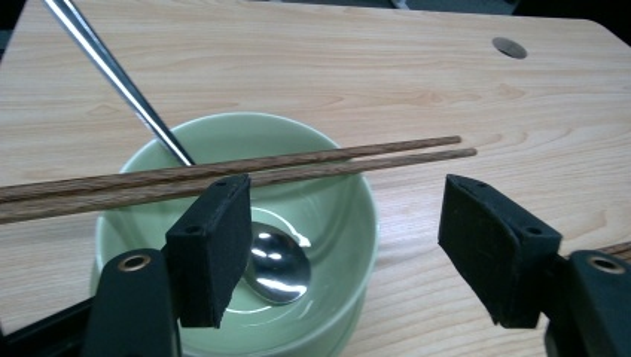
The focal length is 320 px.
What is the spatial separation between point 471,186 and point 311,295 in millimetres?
117

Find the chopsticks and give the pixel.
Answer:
[223, 174]

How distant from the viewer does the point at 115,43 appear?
295 millimetres

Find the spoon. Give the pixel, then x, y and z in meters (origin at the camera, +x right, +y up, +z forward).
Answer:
(279, 264), at (-0.020, -0.045, 0.172)

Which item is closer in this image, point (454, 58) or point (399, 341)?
point (399, 341)

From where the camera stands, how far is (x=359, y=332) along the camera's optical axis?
0.621ft

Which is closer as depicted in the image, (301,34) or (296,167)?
(296,167)

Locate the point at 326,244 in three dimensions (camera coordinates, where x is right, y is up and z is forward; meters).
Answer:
(0.006, -0.039, 0.190)

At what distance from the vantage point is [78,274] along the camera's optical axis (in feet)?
0.590

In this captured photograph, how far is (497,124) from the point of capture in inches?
13.02

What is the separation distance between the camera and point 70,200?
127 mm

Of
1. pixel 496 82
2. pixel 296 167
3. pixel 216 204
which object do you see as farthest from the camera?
pixel 496 82

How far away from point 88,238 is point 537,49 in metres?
0.559

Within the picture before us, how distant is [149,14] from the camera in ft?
1.081

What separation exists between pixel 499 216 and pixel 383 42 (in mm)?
355

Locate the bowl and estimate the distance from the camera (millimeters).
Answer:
(343, 223), 179 millimeters

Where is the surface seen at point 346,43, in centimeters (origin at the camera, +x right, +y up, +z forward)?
(3.4, 15.3, 36.5)

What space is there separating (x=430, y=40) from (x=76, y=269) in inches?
16.68

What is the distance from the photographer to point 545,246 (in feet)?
0.217

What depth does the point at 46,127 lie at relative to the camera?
23.1cm
